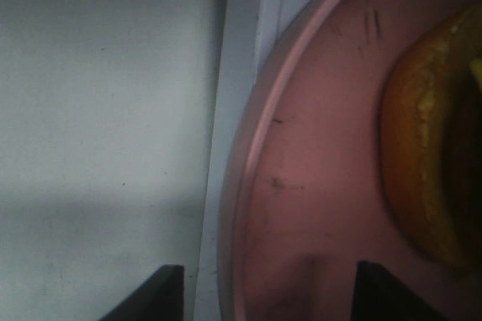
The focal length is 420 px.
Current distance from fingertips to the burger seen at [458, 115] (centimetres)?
~9.7 cm
